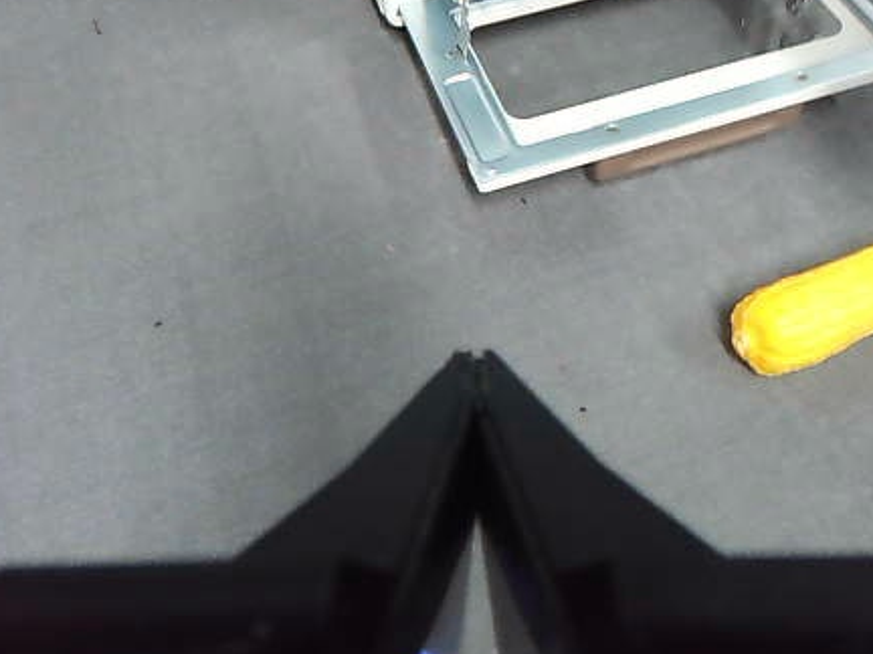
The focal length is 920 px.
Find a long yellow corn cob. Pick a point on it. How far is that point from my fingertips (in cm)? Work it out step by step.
Where the fingertips would meet: pixel (481, 417), depth ≈ 12.3 cm
Long yellow corn cob: pixel (811, 315), depth ≈ 45.8 cm
Ahead = object depth - fingertip depth = 45.8 - 12.3 = 33.5 cm
Right of the fingertips ≈ 16.7 cm
Down from the fingertips ≈ 3.0 cm
Distance = √(ahead² + right² + down²) = √(33.5² + 16.7² + 3.0²) = 37.6 cm
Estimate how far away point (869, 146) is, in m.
0.569
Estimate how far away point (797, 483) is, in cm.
45.0
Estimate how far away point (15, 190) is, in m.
0.555
